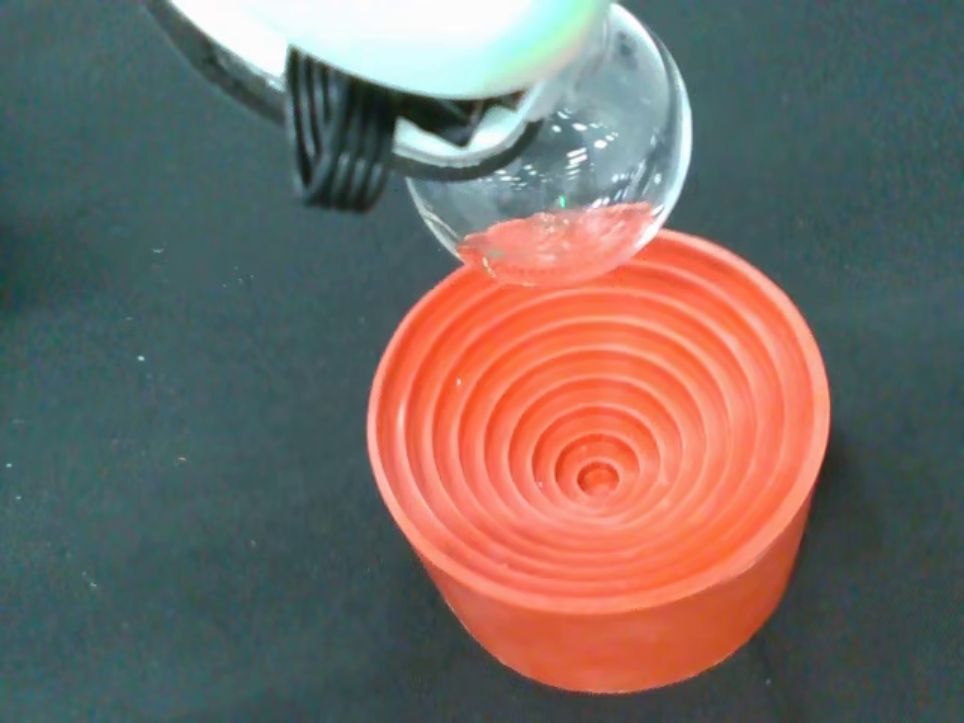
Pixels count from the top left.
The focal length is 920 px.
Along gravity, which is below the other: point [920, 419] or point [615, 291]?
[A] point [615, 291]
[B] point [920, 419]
[B]
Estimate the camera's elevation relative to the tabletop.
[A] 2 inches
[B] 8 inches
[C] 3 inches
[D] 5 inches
[B]
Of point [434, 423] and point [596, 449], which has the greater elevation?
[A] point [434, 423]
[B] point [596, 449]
[A]
